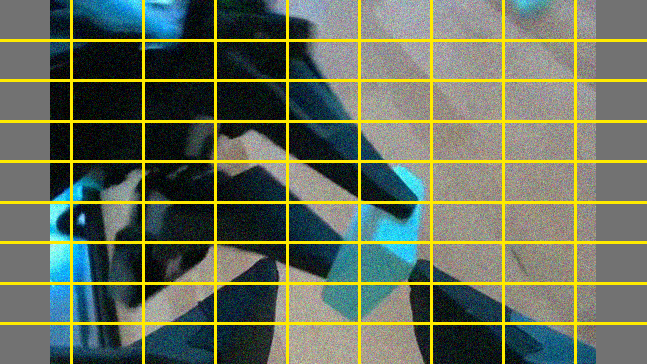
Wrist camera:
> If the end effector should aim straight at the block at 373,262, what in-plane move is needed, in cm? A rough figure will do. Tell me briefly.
Shift it 1 centimetre to the right and 0 centimetres up.
